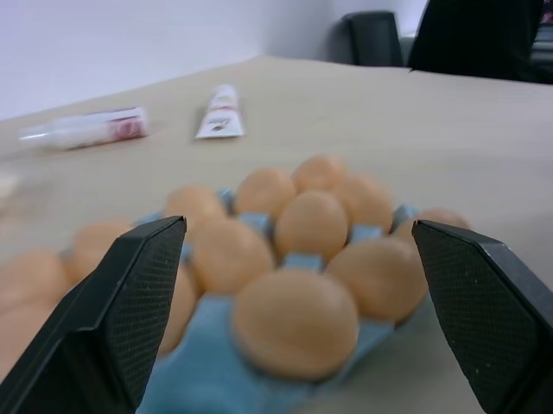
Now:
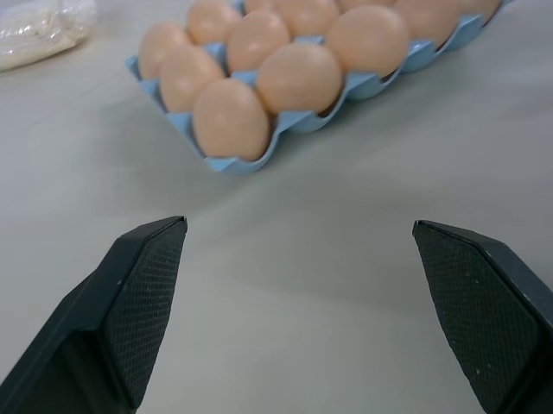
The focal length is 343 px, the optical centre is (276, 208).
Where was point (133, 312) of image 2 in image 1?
on the gripper
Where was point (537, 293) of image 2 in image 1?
on the gripper
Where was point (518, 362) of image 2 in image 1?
on the gripper
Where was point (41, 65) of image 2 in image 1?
out of view
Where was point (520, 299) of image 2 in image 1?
on the gripper
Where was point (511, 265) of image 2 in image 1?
on the gripper
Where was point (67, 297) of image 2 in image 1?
on the gripper
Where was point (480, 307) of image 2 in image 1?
on the gripper
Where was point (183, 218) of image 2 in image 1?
on the gripper
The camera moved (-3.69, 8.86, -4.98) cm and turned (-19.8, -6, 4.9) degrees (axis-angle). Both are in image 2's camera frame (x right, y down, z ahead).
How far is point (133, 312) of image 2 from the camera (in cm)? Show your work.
Match in image 1: it moves with the camera, so can't triangulate
Depth ≈ 6.6 cm
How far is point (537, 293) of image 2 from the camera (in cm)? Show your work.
Match in image 1: it moves with the camera, so can't triangulate
Depth ≈ 6.2 cm
